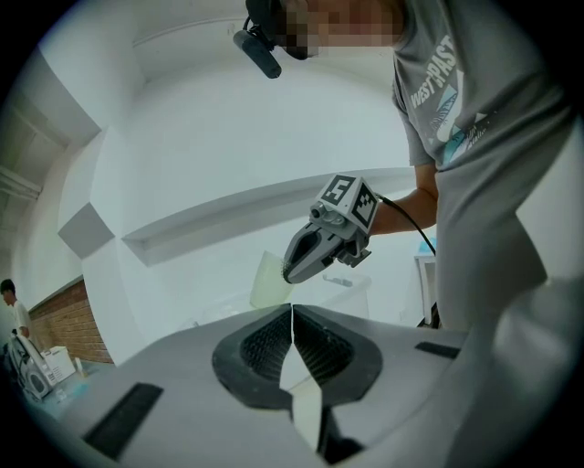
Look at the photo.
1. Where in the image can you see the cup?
(x=265, y=281)
